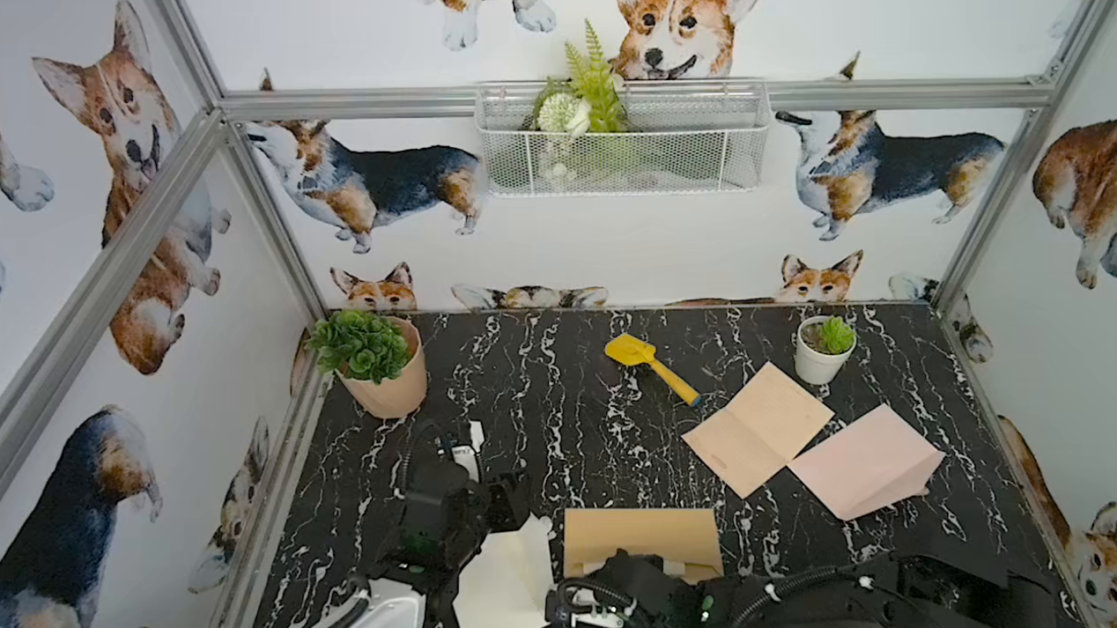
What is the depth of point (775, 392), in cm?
108.6
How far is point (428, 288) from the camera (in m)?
1.248
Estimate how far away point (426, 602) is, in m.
0.631
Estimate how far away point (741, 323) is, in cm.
122.8
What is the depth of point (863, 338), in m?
1.202
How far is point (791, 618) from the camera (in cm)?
56.1
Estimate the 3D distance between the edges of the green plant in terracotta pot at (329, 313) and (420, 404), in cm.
18.9
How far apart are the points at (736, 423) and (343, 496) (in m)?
0.626
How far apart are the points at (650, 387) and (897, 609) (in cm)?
67.6
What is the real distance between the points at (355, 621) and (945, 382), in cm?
100.7
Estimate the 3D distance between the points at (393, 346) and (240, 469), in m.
0.305
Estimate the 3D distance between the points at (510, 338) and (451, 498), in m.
0.556
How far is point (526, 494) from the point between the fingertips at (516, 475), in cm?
5.3
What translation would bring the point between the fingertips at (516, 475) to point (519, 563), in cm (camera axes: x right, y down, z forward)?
-0.2, 13.2, 4.3
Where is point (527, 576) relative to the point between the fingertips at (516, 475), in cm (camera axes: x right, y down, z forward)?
1.3, 14.1, 1.1
